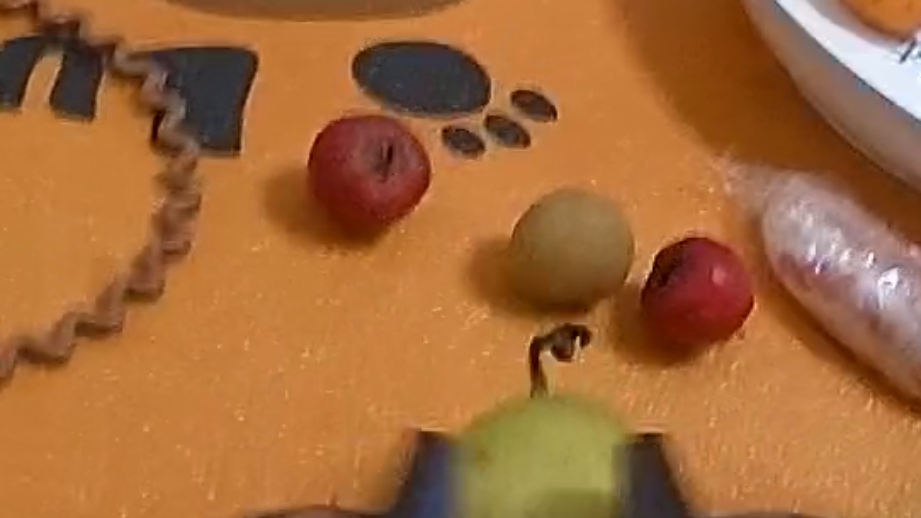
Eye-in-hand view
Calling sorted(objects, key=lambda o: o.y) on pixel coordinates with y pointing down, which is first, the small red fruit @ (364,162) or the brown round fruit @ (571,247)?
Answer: The small red fruit
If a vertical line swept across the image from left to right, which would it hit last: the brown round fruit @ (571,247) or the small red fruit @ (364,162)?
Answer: The brown round fruit
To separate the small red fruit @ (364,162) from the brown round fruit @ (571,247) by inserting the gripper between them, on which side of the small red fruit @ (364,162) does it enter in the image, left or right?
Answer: Right
